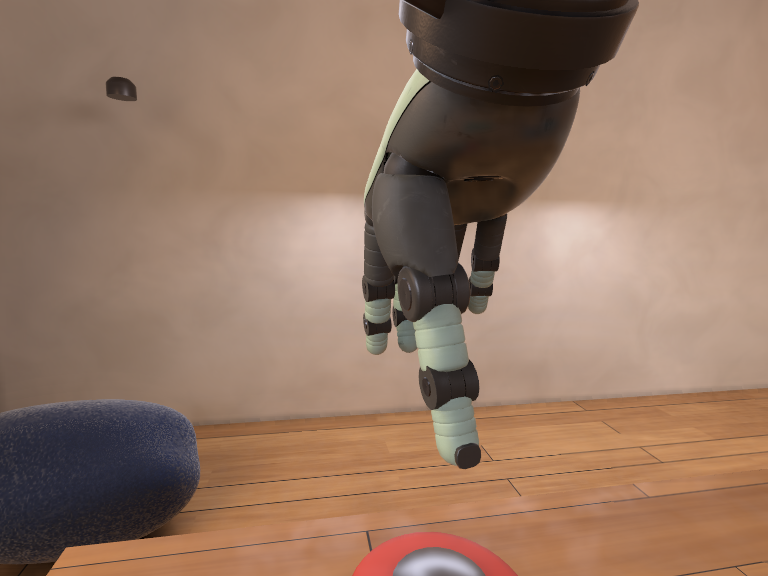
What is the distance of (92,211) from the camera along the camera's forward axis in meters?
1.855

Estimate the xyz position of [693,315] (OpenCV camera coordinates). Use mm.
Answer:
(1901, 169, 2575)

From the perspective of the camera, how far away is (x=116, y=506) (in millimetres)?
1230

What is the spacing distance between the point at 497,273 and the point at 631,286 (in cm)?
85.4

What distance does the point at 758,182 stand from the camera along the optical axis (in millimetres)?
2503

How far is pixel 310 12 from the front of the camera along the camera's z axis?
74.33 inches

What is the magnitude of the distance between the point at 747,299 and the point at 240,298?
3.041 metres

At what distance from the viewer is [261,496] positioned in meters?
1.587

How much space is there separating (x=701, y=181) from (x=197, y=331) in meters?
2.889

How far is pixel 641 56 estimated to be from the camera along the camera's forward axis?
2227 mm

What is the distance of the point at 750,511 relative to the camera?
0.468 m

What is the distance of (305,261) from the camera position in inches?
81.47

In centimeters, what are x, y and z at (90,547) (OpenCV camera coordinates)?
(-27.7, 24.4, 39.5)

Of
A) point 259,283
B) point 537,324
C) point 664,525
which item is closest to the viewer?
point 664,525

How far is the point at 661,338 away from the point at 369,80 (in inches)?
88.90

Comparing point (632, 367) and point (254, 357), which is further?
point (632, 367)

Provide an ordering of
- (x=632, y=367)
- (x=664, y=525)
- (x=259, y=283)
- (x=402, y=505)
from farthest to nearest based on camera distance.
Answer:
(x=632, y=367) → (x=259, y=283) → (x=402, y=505) → (x=664, y=525)

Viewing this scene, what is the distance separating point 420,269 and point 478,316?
2215 millimetres

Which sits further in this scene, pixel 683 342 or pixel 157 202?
pixel 683 342

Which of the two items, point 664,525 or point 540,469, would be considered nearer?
point 664,525

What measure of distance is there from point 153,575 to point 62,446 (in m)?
1.162

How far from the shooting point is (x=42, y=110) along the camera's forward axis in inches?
69.15

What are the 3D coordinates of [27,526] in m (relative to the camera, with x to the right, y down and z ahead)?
(-0.975, 0.652, 1.147)
